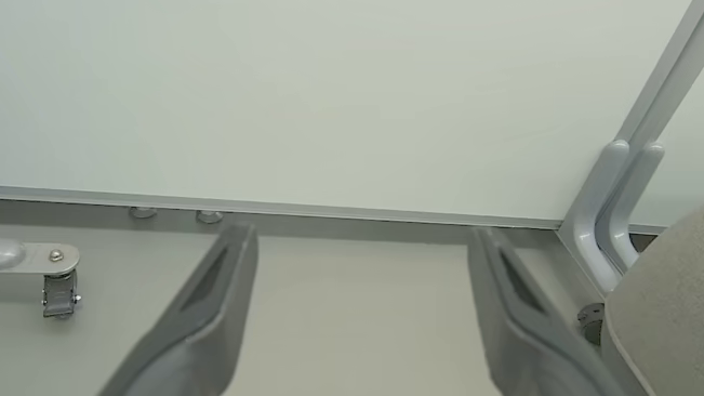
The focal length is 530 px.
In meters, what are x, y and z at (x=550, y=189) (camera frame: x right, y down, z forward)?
(0.329, -0.012, 0.875)

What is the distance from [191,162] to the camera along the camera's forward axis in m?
0.748

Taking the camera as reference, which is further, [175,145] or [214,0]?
[175,145]

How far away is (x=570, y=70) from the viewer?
756mm

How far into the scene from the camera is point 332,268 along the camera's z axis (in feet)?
2.765

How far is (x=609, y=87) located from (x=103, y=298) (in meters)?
0.778

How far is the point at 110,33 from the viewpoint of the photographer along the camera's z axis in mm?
636

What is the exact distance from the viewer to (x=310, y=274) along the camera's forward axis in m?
0.825

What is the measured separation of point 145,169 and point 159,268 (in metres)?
0.148

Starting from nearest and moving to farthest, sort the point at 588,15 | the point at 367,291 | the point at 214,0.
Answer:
the point at 214,0
the point at 588,15
the point at 367,291

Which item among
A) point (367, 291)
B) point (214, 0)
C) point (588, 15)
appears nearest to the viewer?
point (214, 0)

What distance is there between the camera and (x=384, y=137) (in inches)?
30.37

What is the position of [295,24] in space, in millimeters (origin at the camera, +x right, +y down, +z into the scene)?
(-67, -209, 663)

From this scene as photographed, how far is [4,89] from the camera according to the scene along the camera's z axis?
65.2cm

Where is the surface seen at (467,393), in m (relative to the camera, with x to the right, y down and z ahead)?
(0.159, 0.265, 0.693)

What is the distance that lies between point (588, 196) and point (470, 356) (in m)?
0.347

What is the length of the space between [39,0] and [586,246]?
848mm

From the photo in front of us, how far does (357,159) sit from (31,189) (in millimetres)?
463

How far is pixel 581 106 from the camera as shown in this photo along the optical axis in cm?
79.2

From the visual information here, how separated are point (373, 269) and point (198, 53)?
16.48 inches

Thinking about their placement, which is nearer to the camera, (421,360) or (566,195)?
(421,360)

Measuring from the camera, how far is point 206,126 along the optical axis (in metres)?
0.721

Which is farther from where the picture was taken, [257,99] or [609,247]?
[609,247]
